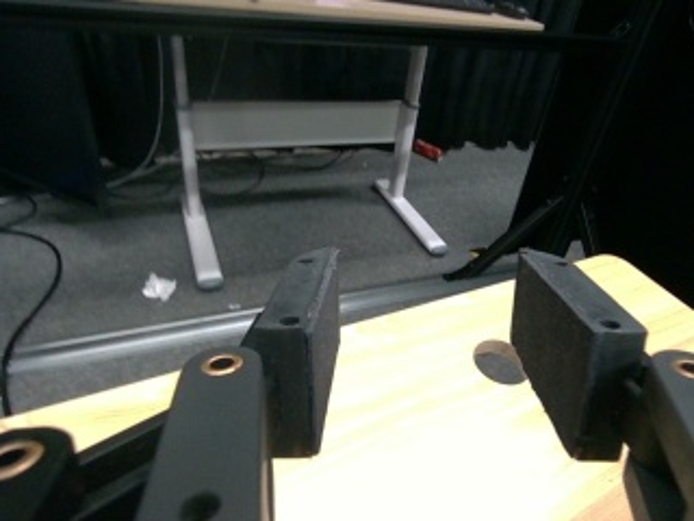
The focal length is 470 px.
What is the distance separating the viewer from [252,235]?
1595mm

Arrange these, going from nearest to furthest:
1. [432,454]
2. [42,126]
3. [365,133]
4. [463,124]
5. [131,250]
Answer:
[432,454] → [42,126] → [131,250] → [365,133] → [463,124]

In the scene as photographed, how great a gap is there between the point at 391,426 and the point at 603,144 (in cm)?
123.9

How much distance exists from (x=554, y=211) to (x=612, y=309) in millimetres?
1460

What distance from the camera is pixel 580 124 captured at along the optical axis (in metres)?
1.291

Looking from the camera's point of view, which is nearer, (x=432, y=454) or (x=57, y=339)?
(x=432, y=454)

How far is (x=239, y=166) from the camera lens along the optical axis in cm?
196.8

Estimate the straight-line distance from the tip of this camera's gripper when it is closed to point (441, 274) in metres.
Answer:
1.445

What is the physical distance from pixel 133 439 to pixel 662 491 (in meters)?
0.072

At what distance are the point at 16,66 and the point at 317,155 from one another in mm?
1128

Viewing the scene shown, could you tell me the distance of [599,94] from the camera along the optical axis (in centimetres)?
122.1

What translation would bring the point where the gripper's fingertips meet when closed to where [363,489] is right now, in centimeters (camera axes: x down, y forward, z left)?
(14.0, 18.9, 0.7)

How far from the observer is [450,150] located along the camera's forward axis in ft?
7.815

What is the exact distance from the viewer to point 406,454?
322 mm

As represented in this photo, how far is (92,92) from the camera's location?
1.634 meters

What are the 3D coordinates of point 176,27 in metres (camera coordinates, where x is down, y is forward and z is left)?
(-0.382, 0.791, 0.277)

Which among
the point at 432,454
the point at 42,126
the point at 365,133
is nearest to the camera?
the point at 432,454

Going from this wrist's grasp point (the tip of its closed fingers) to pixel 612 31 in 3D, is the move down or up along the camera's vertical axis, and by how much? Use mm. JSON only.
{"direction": "up", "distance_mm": 600}

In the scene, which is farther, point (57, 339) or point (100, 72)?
point (100, 72)

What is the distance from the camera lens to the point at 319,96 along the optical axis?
6.065 feet

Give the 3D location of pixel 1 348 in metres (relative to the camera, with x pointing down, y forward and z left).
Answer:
(0.203, 1.144, 0.796)

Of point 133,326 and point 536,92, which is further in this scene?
point 536,92

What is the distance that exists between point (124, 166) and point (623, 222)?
1.727 metres

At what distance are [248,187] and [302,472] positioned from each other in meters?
1.624

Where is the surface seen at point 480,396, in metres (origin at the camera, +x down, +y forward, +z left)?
(0.108, 0.367, -0.106)

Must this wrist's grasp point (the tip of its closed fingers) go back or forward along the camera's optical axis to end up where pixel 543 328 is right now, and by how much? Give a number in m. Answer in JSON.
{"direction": "back", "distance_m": 0.023}

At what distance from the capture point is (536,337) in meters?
0.092
